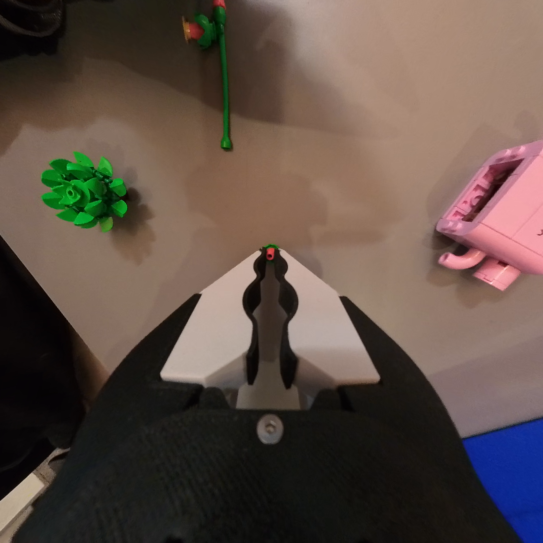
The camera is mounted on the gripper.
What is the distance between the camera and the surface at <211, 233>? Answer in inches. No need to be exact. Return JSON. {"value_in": 7}
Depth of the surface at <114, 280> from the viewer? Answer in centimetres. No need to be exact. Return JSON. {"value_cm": 19}
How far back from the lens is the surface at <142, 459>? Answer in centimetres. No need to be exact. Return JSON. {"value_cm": 5}
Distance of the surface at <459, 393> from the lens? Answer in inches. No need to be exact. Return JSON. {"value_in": 7}
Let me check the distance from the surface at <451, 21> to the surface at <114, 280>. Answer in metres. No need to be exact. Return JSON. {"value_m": 0.27}
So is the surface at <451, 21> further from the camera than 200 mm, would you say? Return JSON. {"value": false}
